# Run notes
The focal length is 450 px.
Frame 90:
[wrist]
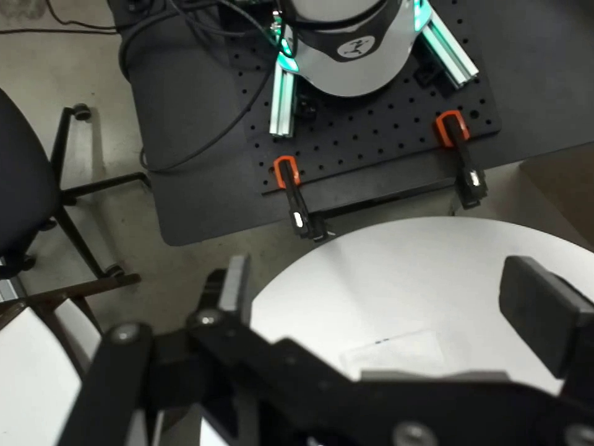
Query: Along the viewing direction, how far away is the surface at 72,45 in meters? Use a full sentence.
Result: Seen from the camera, the surface at 72,45 lies at a depth of 1.768 meters.
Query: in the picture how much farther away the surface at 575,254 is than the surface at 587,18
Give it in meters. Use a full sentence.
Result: The additional distance from the camera to the surface at 575,254, beyond the surface at 587,18, is 0.191 meters.
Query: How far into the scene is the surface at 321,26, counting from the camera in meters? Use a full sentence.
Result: The surface at 321,26 sits 0.405 meters from the camera.
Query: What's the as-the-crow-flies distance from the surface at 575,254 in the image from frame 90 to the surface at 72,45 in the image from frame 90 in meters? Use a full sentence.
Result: In the real scene, the surface at 575,254 in the image from frame 90 and the surface at 72,45 in the image from frame 90 are separated by 1.838 meters, point to point.
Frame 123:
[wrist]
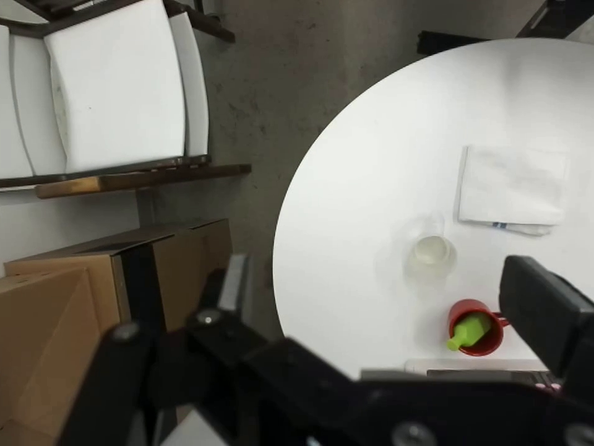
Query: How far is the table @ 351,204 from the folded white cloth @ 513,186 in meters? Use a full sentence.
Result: Taking depth into account, the table @ 351,204 and the folded white cloth @ 513,186 are 0.291 meters apart.
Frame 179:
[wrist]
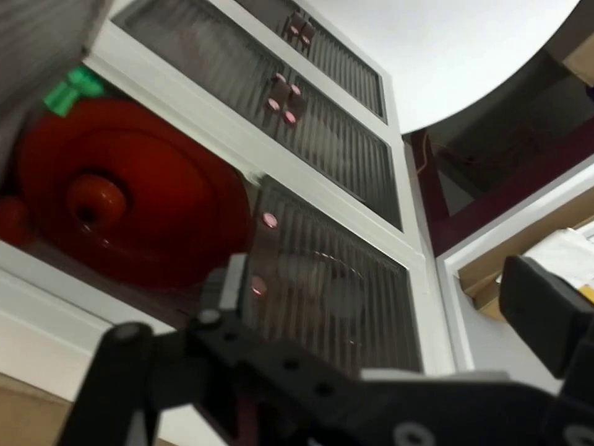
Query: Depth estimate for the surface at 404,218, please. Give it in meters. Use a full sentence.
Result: The range from the camera to the surface at 404,218 is 0.579 meters.
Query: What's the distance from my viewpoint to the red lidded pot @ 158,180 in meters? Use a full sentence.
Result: The distance from the camera to the red lidded pot @ 158,180 comes out to 0.470 meters.
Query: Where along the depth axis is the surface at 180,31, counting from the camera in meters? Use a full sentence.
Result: In camera coordinates, the surface at 180,31 has a depth of 0.524 meters.
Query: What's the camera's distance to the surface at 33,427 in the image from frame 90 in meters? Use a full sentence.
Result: The camera is separated from the surface at 33,427 in the image from frame 90 by 1.100 meters.
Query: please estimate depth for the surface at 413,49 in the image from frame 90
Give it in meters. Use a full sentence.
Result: The surface at 413,49 in the image from frame 90 lies at roughly 0.584 meters from the camera.
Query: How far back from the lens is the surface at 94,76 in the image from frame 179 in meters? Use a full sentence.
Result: The surface at 94,76 in the image from frame 179 is at a depth of 0.398 meters.
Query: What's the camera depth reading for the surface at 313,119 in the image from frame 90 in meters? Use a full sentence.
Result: Looking through the camera, the surface at 313,119 in the image from frame 90 is about 0.594 meters away.
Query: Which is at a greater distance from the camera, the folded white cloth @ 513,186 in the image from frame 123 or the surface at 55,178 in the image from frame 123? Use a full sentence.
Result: As for the folded white cloth @ 513,186 in the image from frame 123 and the surface at 55,178 in the image from frame 123, the farther away is the surface at 55,178 in the image from frame 123.
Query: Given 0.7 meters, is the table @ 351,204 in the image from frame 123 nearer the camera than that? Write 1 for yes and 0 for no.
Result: 0
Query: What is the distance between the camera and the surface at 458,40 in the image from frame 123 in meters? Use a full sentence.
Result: In camera coordinates, the surface at 458,40 in the image from frame 123 has a depth of 1.343 meters.
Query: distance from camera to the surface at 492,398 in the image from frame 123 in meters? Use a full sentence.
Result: The range from the camera to the surface at 492,398 in the image from frame 123 is 0.092 meters.
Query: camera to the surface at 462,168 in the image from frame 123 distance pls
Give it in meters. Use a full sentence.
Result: Along the camera's viewing axis, the surface at 462,168 in the image from frame 123 is 0.833 meters out.
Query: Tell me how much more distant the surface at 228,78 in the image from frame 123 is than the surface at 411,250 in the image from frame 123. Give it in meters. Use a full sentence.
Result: The front-to-back separation from the surface at 411,250 in the image from frame 123 back to the surface at 228,78 in the image from frame 123 is 0.700 meters.
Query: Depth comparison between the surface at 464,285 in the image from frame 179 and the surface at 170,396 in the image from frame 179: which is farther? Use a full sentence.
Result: Looking at the surface at 464,285 in the image from frame 179 and the surface at 170,396 in the image from frame 179, the one further back is the surface at 464,285 in the image from frame 179.
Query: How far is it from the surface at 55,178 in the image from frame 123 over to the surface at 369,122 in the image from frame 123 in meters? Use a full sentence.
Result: The surface at 55,178 in the image from frame 123 and the surface at 369,122 in the image from frame 123 are 0.869 meters apart.
